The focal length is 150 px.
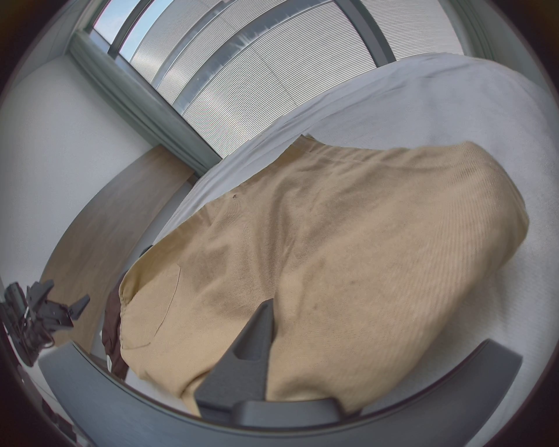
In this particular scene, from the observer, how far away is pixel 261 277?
117mm

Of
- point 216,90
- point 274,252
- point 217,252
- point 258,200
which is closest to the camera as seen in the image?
point 274,252

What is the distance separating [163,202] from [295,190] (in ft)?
3.555

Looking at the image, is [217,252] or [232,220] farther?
[232,220]

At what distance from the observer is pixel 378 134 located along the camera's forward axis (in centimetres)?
13.1

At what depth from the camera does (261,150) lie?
385 millimetres

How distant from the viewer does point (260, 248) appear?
13.3cm

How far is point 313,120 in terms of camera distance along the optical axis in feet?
1.012

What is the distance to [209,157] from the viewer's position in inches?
41.79

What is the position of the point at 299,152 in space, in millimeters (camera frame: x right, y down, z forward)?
(31, -104, 209)

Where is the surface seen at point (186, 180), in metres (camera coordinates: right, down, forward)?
(-0.740, -0.344, 1.063)

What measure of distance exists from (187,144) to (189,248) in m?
1.108

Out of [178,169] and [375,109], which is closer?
[375,109]

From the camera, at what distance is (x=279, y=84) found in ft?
2.459

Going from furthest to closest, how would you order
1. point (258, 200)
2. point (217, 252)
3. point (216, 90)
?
1. point (216, 90)
2. point (258, 200)
3. point (217, 252)

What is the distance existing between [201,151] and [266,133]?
68.8cm

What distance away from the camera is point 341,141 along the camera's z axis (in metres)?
0.167

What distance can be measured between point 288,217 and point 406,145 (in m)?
0.129

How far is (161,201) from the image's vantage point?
2.823ft

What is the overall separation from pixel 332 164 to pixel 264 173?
11.2cm

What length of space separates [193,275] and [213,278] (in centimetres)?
5.0

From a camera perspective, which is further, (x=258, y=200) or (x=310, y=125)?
(x=310, y=125)

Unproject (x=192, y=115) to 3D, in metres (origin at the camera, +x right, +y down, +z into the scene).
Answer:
(-0.656, -0.819, 0.891)
